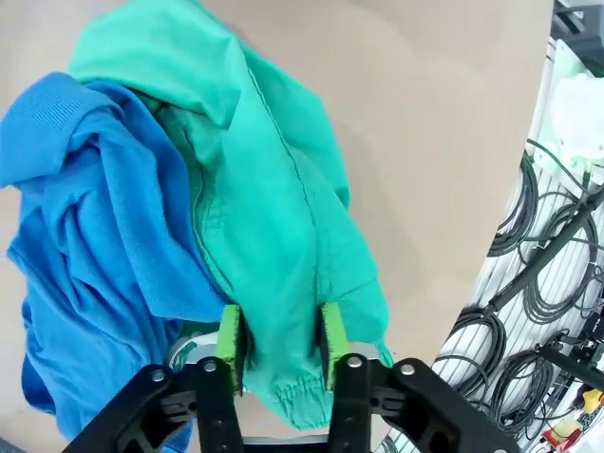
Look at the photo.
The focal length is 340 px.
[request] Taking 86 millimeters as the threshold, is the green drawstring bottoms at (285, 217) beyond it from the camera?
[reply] yes
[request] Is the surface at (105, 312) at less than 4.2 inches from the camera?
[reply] no
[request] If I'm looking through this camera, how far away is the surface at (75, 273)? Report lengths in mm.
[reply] 148 millimeters
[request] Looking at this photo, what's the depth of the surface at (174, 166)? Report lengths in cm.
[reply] 16.2 centimeters
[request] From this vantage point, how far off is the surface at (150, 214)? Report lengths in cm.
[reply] 15.2 centimeters
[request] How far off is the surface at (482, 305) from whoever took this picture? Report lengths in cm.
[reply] 48.5 centimeters
